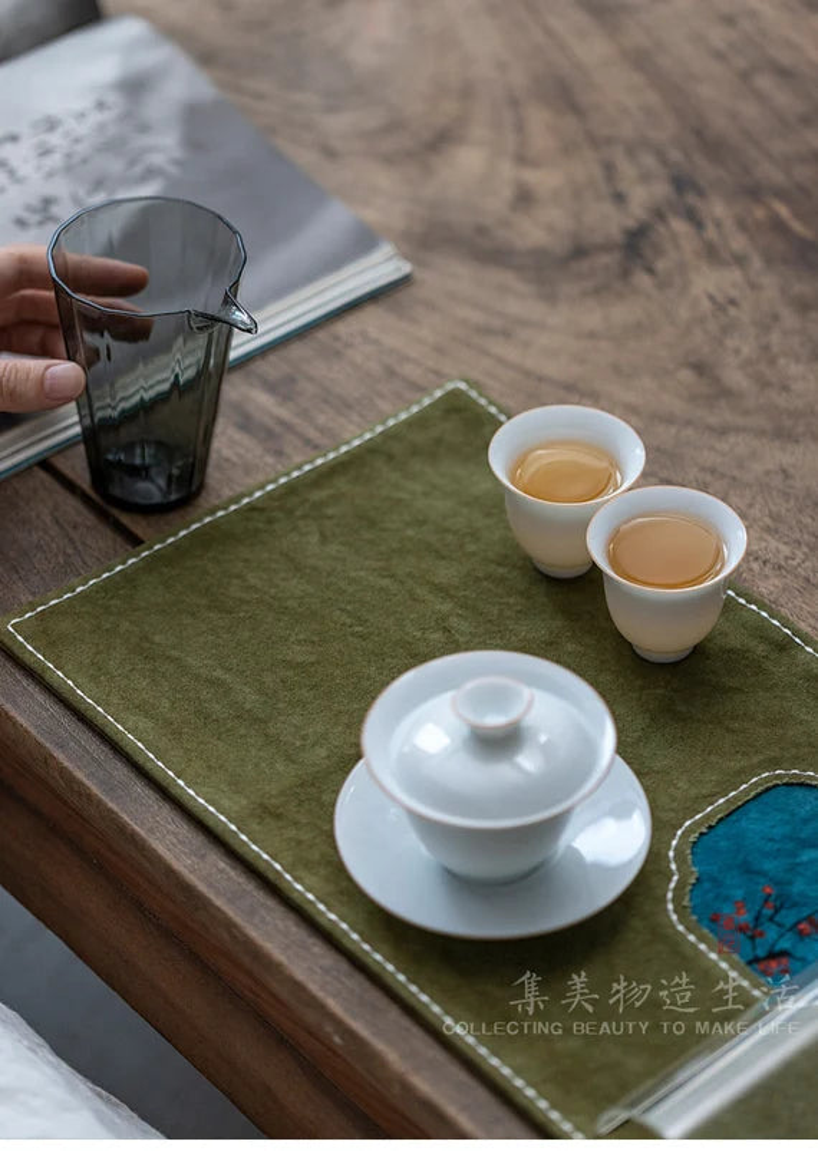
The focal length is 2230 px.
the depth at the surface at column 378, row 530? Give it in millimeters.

909 millimeters.

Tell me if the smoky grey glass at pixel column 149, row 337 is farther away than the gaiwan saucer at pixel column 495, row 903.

Yes.

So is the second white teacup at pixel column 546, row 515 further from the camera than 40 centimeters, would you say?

Yes.

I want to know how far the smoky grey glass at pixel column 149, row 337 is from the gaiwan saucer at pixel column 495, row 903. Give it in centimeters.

27.2 centimeters.

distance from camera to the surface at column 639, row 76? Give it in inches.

46.2 inches.

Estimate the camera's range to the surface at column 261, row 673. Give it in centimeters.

84.6 centimeters.

